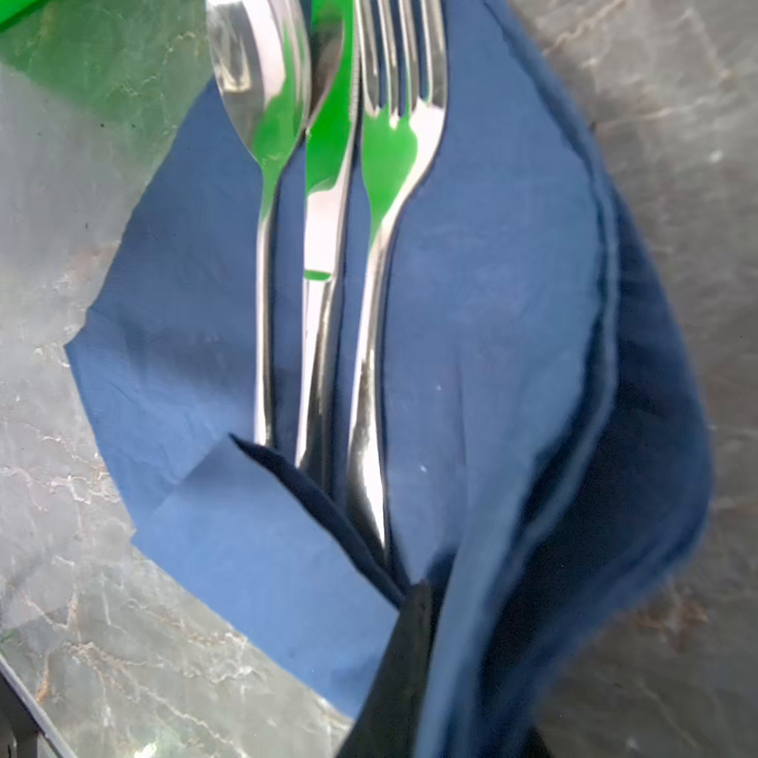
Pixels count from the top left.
**Tell me how to nudge the arm so it's aiming right at the fork near (403, 85).**
left by 0.3 inches, then up by 3.8 inches

**Tell me how to nudge the arm so it's aiming right at the knife near (335, 56).**
left by 0.9 inches, then up by 4.1 inches

**Tell me how to nudge the arm so it's aiming right at the spoon near (255, 30).**
left by 1.7 inches, then up by 4.3 inches

**What forward distance along the gripper's axis separates the fingertips from the fork near (403, 85)?**
about 1.8 inches

**How much further along its pointing direction must the tool tip go to reach the level of the spoon near (255, 30)?**
about 2.6 inches

**Along the gripper's forward direction, how far do the fingertips have left to the knife near (335, 56)?**
about 2.3 inches

